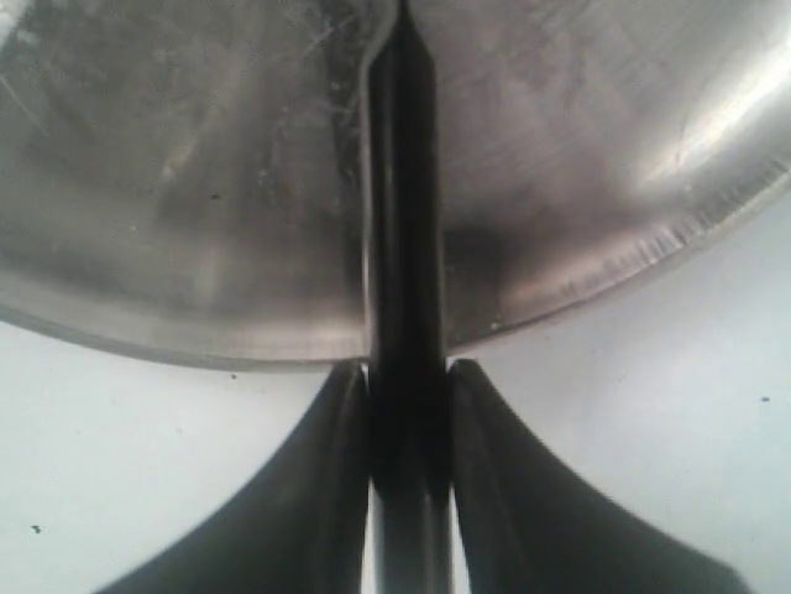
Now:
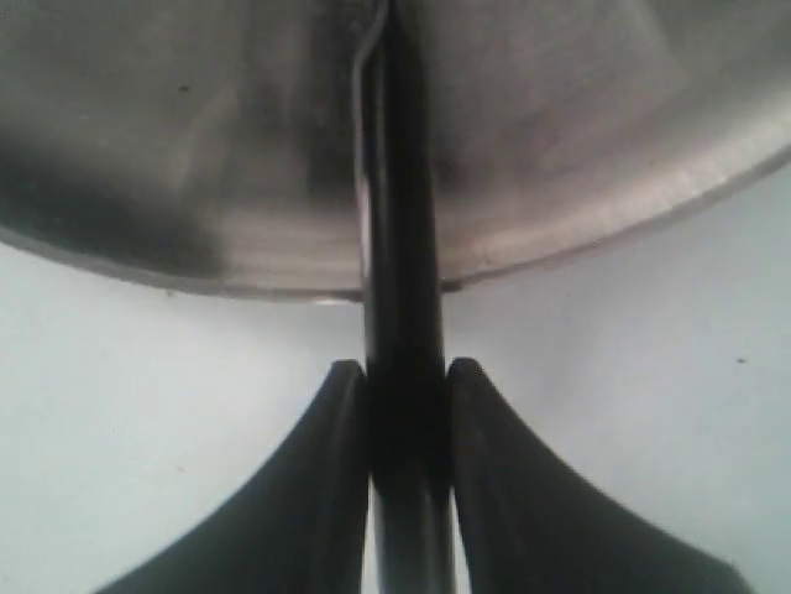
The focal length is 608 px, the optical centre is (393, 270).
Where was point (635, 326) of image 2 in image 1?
[657, 379]
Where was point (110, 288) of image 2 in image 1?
[177, 378]
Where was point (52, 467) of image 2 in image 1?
[129, 540]
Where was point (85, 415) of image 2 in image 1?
[158, 491]
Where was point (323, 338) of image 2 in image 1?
hidden
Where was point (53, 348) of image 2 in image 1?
[129, 434]
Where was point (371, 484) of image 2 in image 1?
on the gripper
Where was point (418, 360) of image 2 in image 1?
moved
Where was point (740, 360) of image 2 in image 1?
[761, 404]
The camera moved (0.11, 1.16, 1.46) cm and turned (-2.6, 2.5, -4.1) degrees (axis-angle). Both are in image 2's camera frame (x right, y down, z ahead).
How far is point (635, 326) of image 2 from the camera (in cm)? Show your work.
Same point in image 1: (657, 379)
Lens distortion: small
With the camera's turn undone = (657, 379) rotated by (2.6, -2.5, 4.1) degrees = (617, 366)
Parallax in y = 366 - 326 = 40 px
Pixels from centre = 366 - 270 = 96 px
Depth = (focal length * move down - pixels from centre * move ahead) / parallax = (608 * 1.16 - 96 * 1.46) / 40 = (705.28 - 140.16) / 40 = 565.12 / 40 = 14.1 cm
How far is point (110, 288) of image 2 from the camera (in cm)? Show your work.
Same point in image 1: (177, 378)
Lens distortion: small
With the camera's turn undone = (177, 378) rotated by (2.6, -2.5, 4.1) degrees = (142, 335)
Parallax in y = 335 - 288 = 47 px
Pixels from centre = 335 - 270 = 65 px
Depth = (focal length * move down - pixels from centre * move ahead) / parallax = (608 * 1.16 - 65 * 1.46) / 47 = (705.28 - 94.9) / 47 = 610.38 / 47 = 13.0 cm
